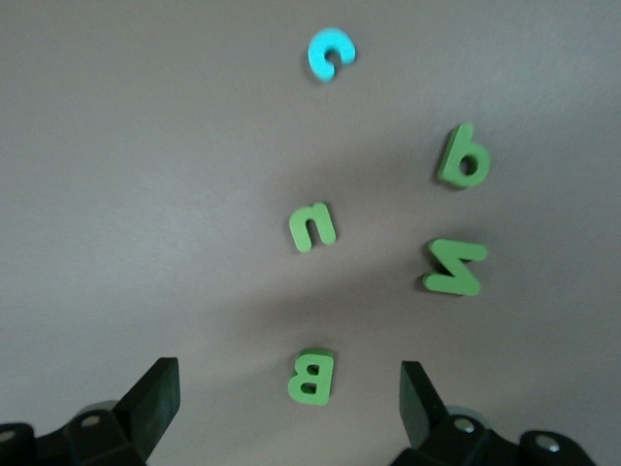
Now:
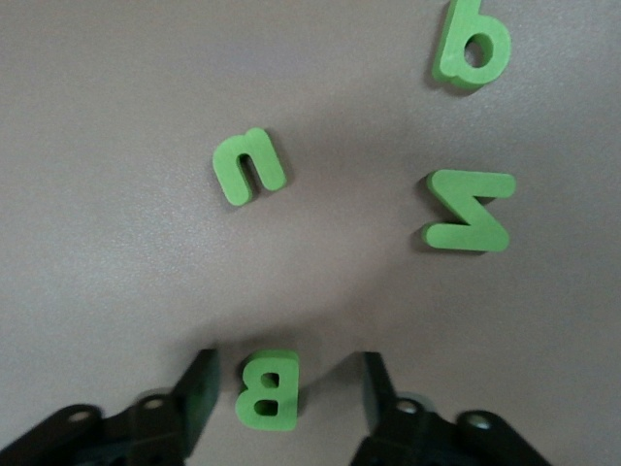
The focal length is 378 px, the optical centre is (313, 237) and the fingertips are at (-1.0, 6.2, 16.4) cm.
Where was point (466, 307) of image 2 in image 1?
[449, 330]
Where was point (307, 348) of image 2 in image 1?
[339, 349]
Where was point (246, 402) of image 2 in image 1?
[295, 383]
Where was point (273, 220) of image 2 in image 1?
[323, 263]
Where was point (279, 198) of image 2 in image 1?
[329, 249]
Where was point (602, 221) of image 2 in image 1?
[542, 281]
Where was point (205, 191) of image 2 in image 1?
[281, 240]
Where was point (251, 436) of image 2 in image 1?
[296, 406]
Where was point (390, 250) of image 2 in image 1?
[400, 288]
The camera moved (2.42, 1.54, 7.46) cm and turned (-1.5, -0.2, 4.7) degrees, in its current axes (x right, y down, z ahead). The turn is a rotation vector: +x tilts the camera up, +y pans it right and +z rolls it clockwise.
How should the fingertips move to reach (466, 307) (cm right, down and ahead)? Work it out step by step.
Same point in image 1: (449, 330)
Lens distortion: small
Corrected for the turn = (449, 330) rotated by (1.5, 0.2, -4.7) degrees = (456, 308)
Parallax in x = 456 - 466 = -10 px
Pixels from centre = 456 - 313 = 143 px
Depth = (focal length * move right - pixels from centre * move ahead) / parallax = (378 * 2.42 - 143 * 7.46) / (-10) = (914.76 - 1066.78) / (-10) = -152.02 / (-10) = 15.2 cm
Right of the camera = (x - centre x) * depth / focal length = (466 - 313) * 15.2 / 378 = 6.2 cm
Down from the camera = (y - centre y) * depth / focal length = (307 - 237) * 15.2 / 378 = 2.8 cm
Offset = (right, down, depth) - fingertips = (6.2, 2.8, 15.2) - (-1.0, 6.2, 16.4) = (7.2, -3.4, -1.2) cm
If I closed now, would that point be between the fingertips? no
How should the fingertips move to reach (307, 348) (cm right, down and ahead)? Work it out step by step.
Same point in image 1: (339, 349)
Lens distortion: small
Corrected for the turn = (339, 349) rotated by (1.5, 0.2, -4.7) degrees = (349, 336)
Parallax in x = 349 - 307 = 42 px
Pixels from centre = 349 - 313 = 36 px
Depth = (focal length * move right - pixels from centre * move ahead) / parallax = (378 * 2.42 - 36 * 7.46) / 42 = (914.76 - 268.56) / 42 = 646.2 / 42 = 15.4 cm
Right of the camera = (x - centre x) * depth / focal length = (307 - 313) * 15.4 / 378 = -0.2 cm
Down from the camera = (y - centre y) * depth / focal length = (348 - 237) * 15.4 / 378 = 4.5 cm
Offset = (right, down, depth) - fingertips = (-0.2, 4.5, 15.4) - (-1.0, 6.2, 16.4) = (0.8, -1.7, -1.0) cm
If I closed now, would that point be between the fingertips? maybe
